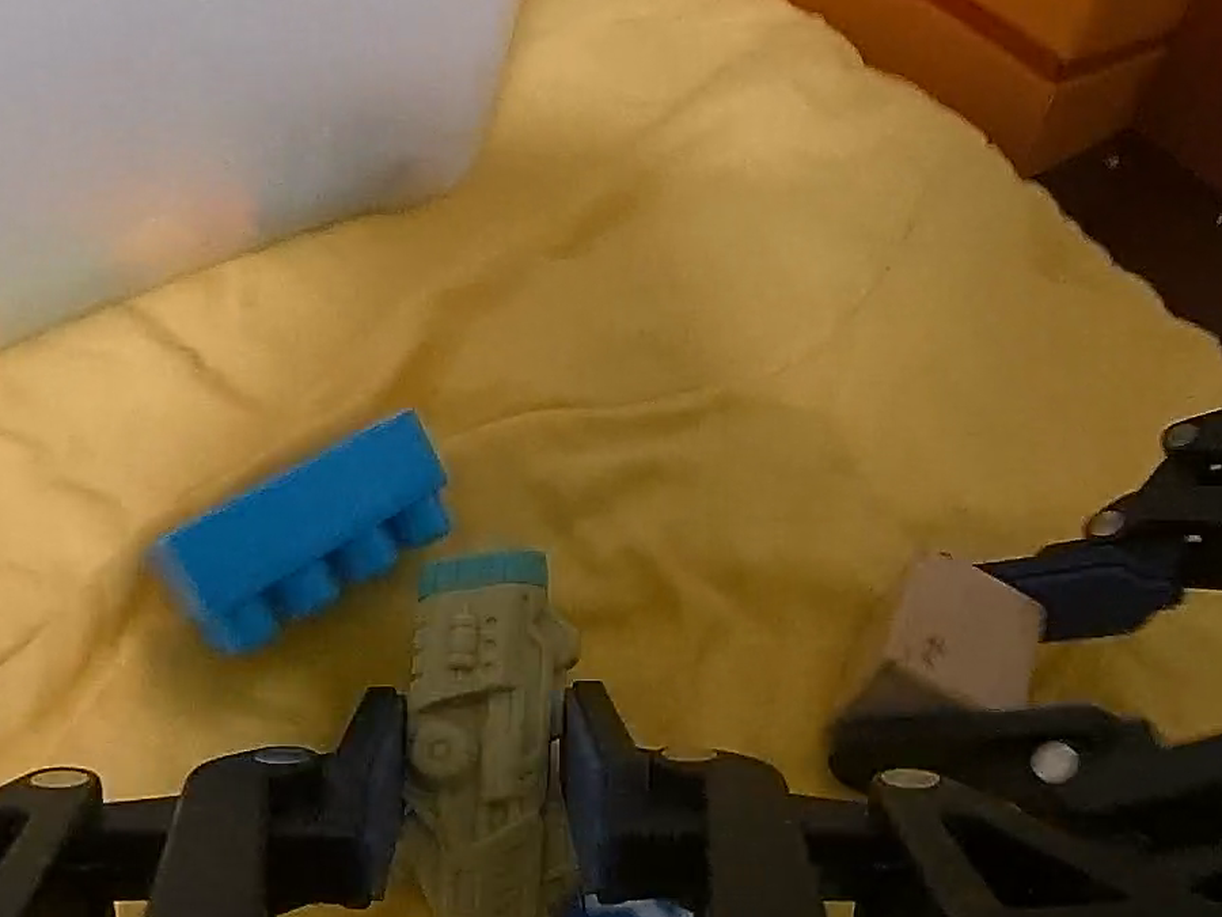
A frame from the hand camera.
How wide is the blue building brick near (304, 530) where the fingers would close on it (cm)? About 2.3 cm.
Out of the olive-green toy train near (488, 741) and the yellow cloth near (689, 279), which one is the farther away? The yellow cloth is the more distant one.
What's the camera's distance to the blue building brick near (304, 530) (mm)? 165 mm.
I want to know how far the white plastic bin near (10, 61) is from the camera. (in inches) About 6.2 in.
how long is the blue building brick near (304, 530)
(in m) About 0.051 m, I think.
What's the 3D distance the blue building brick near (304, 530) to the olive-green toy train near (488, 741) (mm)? Approximately 47 mm.
